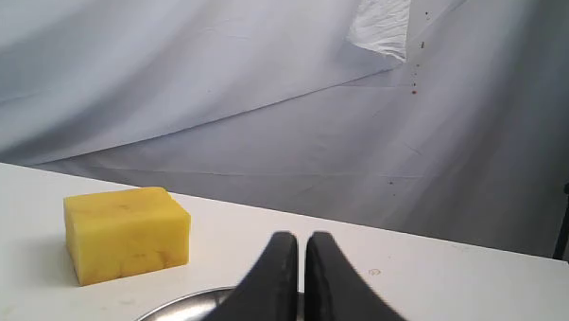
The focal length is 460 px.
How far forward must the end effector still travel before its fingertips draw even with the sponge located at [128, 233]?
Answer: Estimated 34.9 centimetres.
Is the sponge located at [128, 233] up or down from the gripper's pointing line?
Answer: Shift down.
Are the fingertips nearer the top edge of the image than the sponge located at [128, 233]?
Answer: No.
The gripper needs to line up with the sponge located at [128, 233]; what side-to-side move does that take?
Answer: It comes to 18.0 centimetres left.
